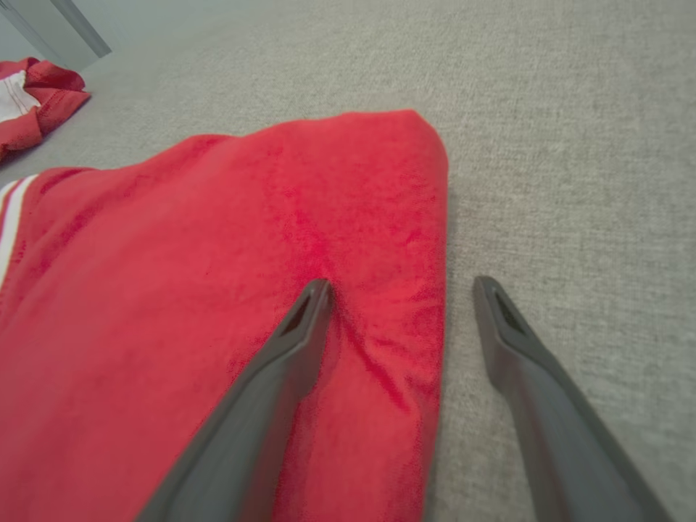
Given 4 centimeters, is point x=683, y=383 nearer the camera than that? True or false?

False

How much distance separates the camera from point x=391, y=138?

10.2 centimeters

hey which is further back, point x=206, y=93 or point x=370, y=380

Point x=206, y=93

distance camera point x=597, y=423

5.8 centimeters

Let me know whether point x=409, y=141 is farther from the camera than 4 centimeters. True or false?

True

How far away does point x=205, y=104 sit from the point where this was shot?

22.9 centimeters

